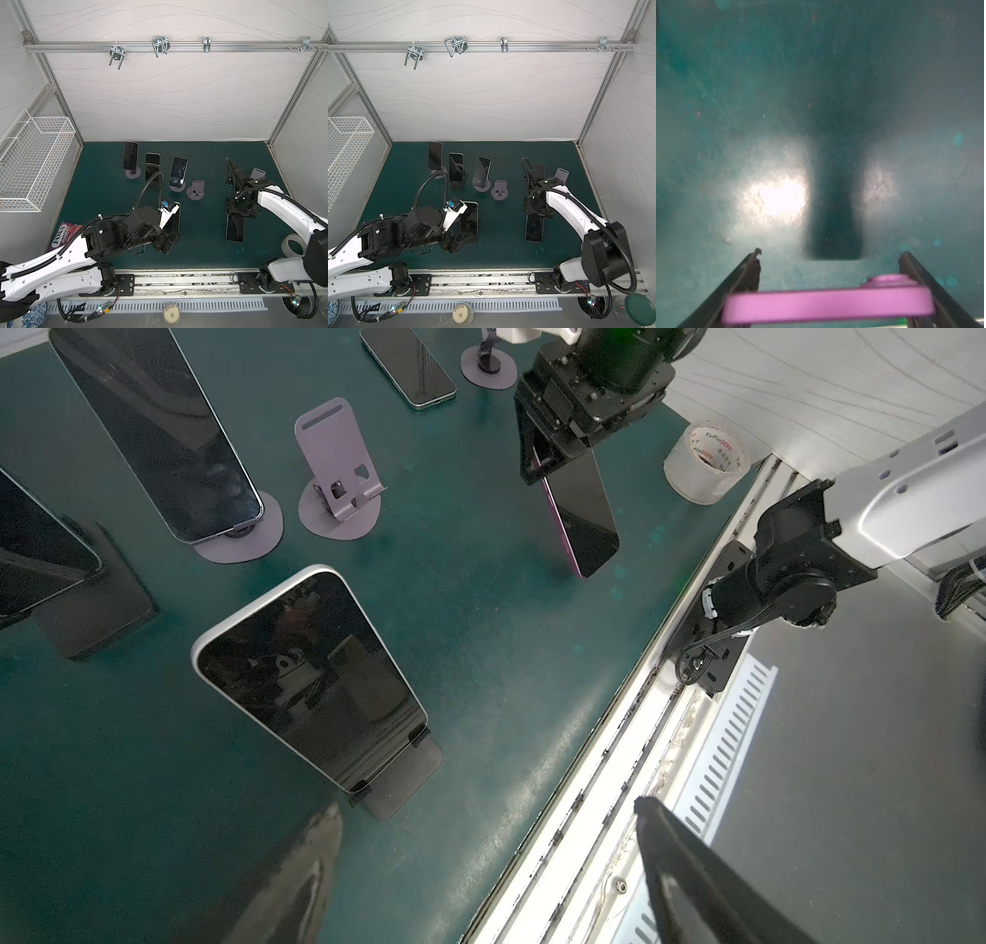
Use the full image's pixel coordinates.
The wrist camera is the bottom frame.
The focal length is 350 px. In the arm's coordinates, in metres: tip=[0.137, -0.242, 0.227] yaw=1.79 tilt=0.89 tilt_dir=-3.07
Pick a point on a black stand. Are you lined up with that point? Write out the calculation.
Black stand: at (411, 786)
Where the gripper would land if lowered vertically: (439, 797)
Offset right in the image ≈ -0.024 m
Offset up in the image ≈ 0.008 m
Image right, in the arm's axes = (cos(yaw), sin(yaw)) = (cos(1.79), sin(1.79)) = (-0.217, 0.976)
Image up, in the arm's axes = (-sin(yaw), cos(yaw)) = (-0.976, -0.217)
Move = offset right × image right + offset up × image up = -0.024 × (-0.217, 0.976) + 0.008 × (-0.976, -0.217) = (-0.003, -0.025) m
Target = tip + move = (0.137, -0.242) + (-0.003, -0.025) = (0.134, -0.267) m
Distance to move = √((-0.003)² + (-0.025)²) = 0.025 m
Lined up (within 0.02 m)? 0.025 ≥ 0.02, so no
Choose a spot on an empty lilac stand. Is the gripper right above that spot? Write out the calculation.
Empty lilac stand: at (339, 477)
Where the gripper would land if lowered vertically: (439, 797)
Offset right in the image ≈ -0.106 m
Offset up in the image ≈ 0.253 m
Image right, in the arm's axes = (cos(yaw), sin(yaw)) = (cos(1.79), sin(1.79)) = (-0.217, 0.976)
Image up, in the arm's axes = (-sin(yaw), cos(yaw)) = (-0.976, -0.217)
Move = offset right × image right + offset up × image up = -0.106 × (-0.217, 0.976) + 0.253 × (-0.976, -0.217) = (-0.224, -0.158) m
Target = tip + move = (0.137, -0.242) + (-0.224, -0.158) = (-0.087, -0.400) m
Distance to move = √((-0.224)² + (-0.158)²) = 0.274 m
Lined up (within 0.02 m)? 0.274 ≥ 0.02, so no
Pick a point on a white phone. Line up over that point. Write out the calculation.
White phone: at (314, 680)
Where the gripper would land if lowered vertically: (439, 797)
Offset right in the image ≈ -0.075 m
Offset up in the image ≈ 0.058 m
Image right, in the arm's axes = (cos(yaw), sin(yaw)) = (cos(1.79), sin(1.79)) = (-0.217, 0.976)
Image up, in the arm's axes = (-sin(yaw), cos(yaw)) = (-0.976, -0.217)
Move = offset right × image right + offset up × image up = -0.075 × (-0.217, 0.976) + 0.058 × (-0.976, -0.217) = (-0.040, -0.086) m
Target = tip + move = (0.137, -0.242) + (-0.040, -0.086) = (0.097, -0.328) m
Distance to move = √((-0.040)² + (-0.086)²) = 0.095 m
Already lined up (within 0.02 m)? 0.095 ≥ 0.02, so no
